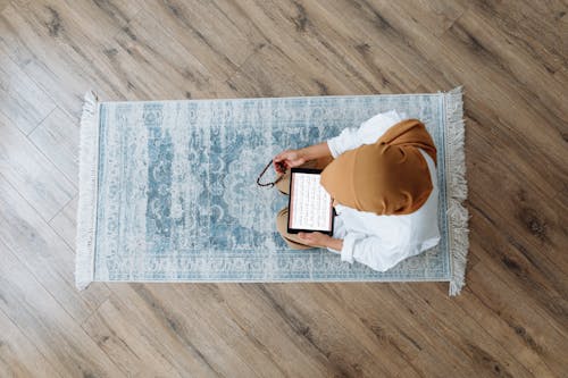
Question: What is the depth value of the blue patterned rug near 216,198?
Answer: In camera coordinates, the blue patterned rug near 216,198 has a depth of 2.57 meters.

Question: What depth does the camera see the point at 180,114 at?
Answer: The range from the camera to the point at 180,114 is 2.62 meters.

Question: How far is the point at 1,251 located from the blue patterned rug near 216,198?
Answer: The real-world distance between the point at 1,251 and the blue patterned rug near 216,198 is approximately 0.89 meters.

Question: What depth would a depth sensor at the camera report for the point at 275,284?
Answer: The distance from the camera to the point at 275,284 is 2.54 meters.

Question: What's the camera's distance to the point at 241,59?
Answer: From the lens, the point at 241,59 is about 2.63 meters away.

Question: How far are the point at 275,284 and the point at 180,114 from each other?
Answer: The 3D distance between the point at 275,284 and the point at 180,114 comes to 0.78 meters.

